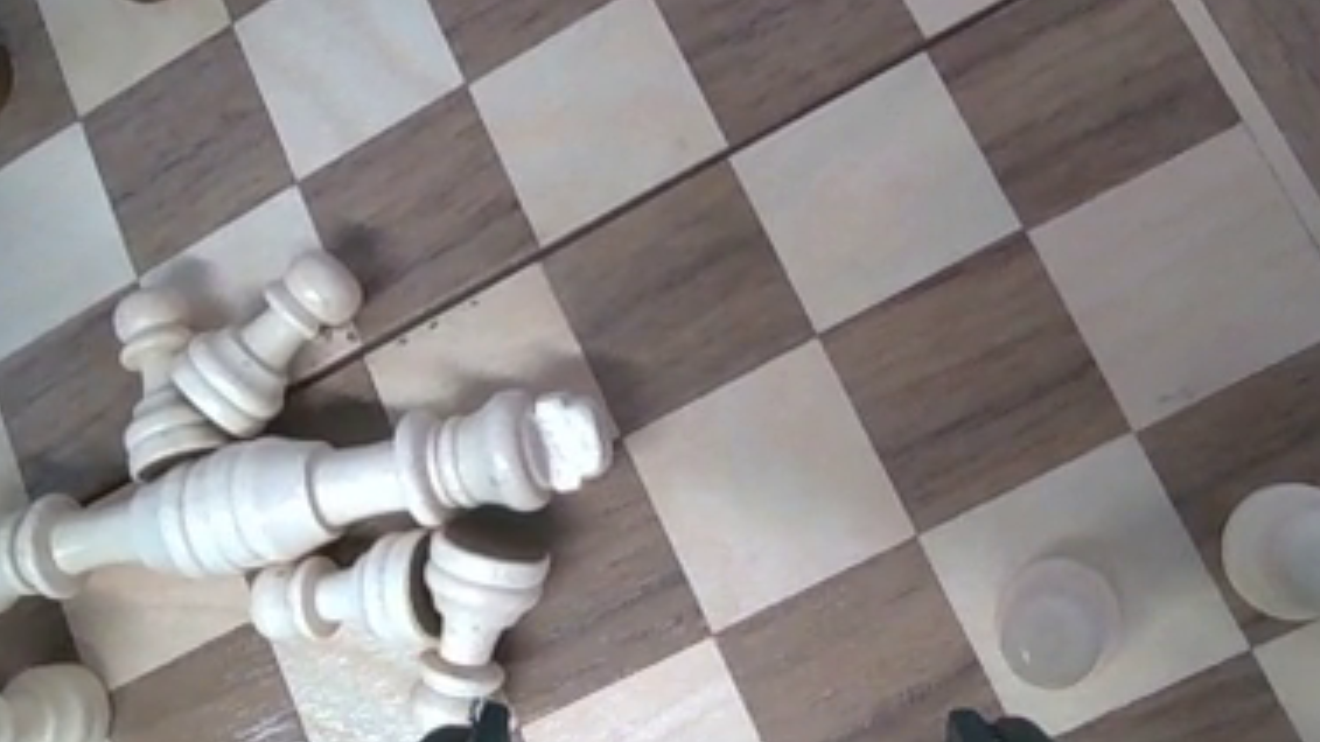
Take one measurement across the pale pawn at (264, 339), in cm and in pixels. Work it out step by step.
True span ≈ 2.8 cm
Endpoints: (203, 415), (331, 257)
Apparent span = √((331 - 203)² + (415 - 257)²) = 203 px
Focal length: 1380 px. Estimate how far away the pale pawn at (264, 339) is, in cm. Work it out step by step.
Depth = focal length · true span / apparent span = 1380 · 2.8 / 203 = 19.0 cm
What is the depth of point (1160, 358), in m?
0.17
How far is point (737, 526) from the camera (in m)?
0.18
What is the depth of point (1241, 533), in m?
0.17
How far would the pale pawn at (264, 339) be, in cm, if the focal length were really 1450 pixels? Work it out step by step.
Depth = focal length · true span / apparent span = 1450 · 2.8 / 203 = 20.0 cm
